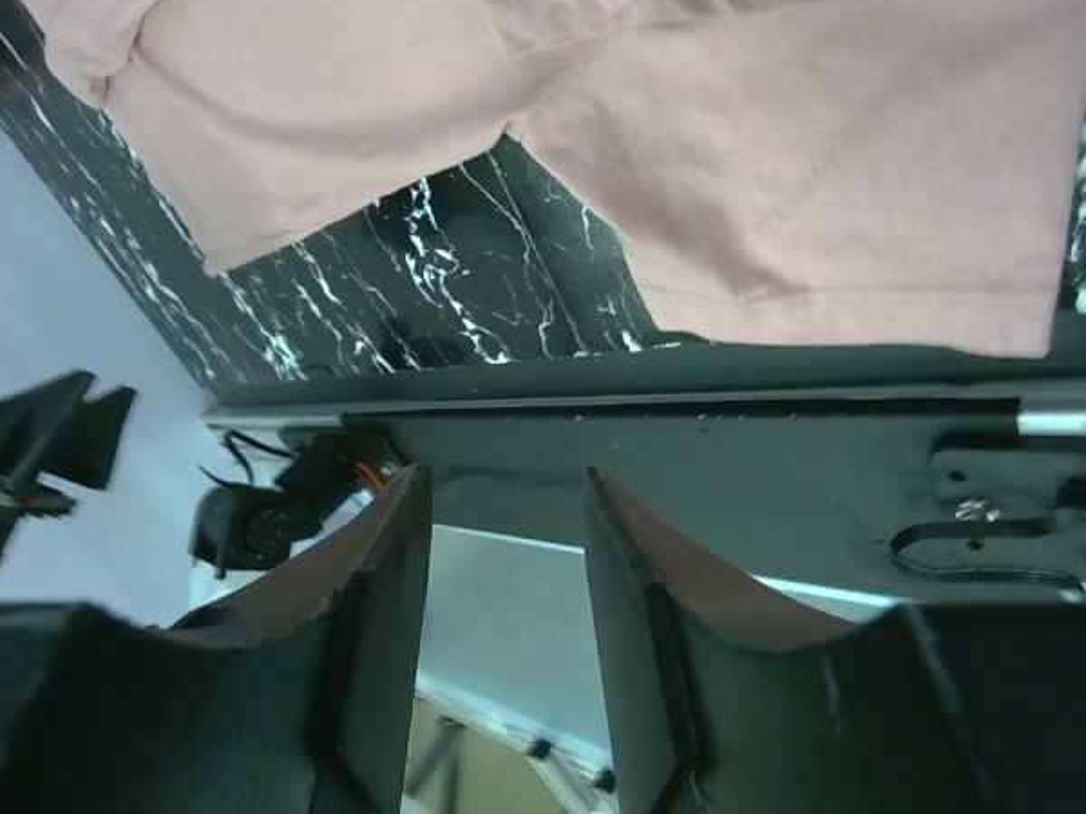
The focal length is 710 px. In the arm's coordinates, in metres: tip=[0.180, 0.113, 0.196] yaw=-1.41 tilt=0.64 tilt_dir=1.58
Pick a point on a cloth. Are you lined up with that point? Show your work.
Cloth: at (822, 136)
Going straight down, the gripper lands at: (810, 151)
Gap right in the picture ~ 0.002 m
Gap up in the picture ~ 0.006 m
Picture right, in the arm's axes = (cos(yaw), sin(yaw)) = (cos(-1.41), sin(-1.41)) = (0.160, -0.987)
Picture up, in the arm's axes = (-sin(yaw), cos(yaw)) = (0.987, 0.160)
Move = gap right * picture right + gap up * picture up = 0.002 * (0.160, -0.987) + 0.006 * (0.987, 0.160) = (0.006, -0.001) m
New position = tip + move = (0.180, 0.113) + (0.006, -0.001) = (0.186, 0.112) m
Length of the move = sqrt(0.006**2 + (-0.001)**2) = 0.006 m
Lined up (within 0.02 m)? 0.006 < 0.02, so yes
